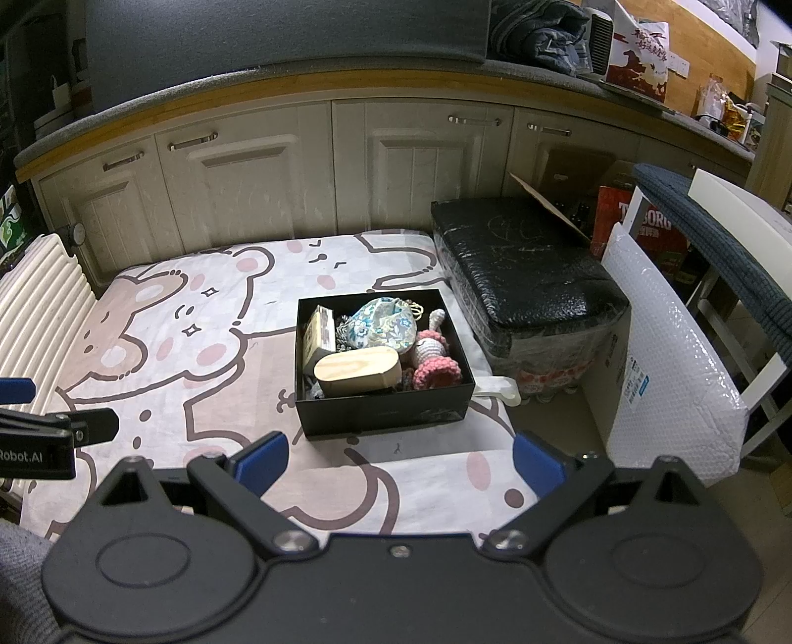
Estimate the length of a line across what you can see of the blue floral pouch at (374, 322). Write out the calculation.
True size ≈ 9.6 cm
Edge pixels: (344, 319), (417, 328)
Size in pixels = √((417 − 344)² + (328 − 319)²) = 74 px
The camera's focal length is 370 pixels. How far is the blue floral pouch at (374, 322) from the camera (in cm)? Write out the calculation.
Distance from the camera = focal length × true size / size in pixels = 370 × 9.6 / 74 = 48.0 cm
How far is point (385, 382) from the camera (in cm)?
38.9
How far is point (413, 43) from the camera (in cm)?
45.9
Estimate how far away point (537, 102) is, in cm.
57.8
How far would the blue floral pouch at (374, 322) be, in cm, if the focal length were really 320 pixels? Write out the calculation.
Distance from the camera = focal length × true size / size in pixels = 320 × 9.6 / 74 = 41.5 cm
